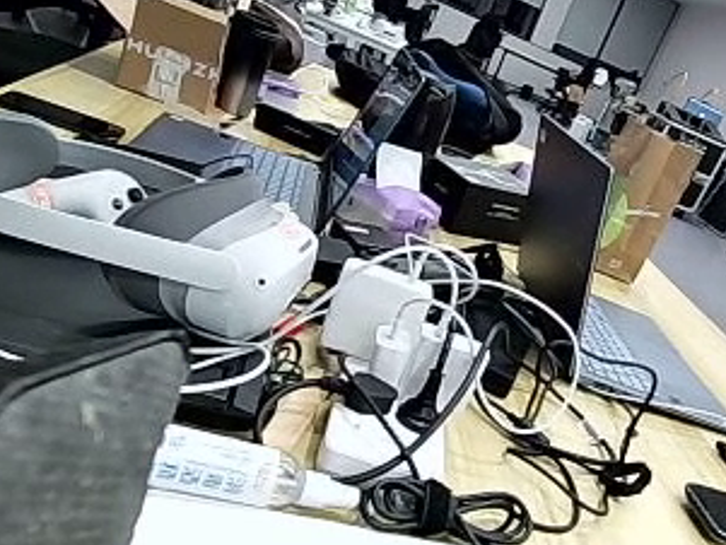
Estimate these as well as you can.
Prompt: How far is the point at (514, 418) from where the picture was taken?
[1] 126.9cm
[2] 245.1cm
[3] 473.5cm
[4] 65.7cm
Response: 4

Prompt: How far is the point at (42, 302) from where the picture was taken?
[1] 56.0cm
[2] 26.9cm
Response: 1

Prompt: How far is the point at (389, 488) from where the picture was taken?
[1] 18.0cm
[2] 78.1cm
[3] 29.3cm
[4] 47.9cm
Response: 4

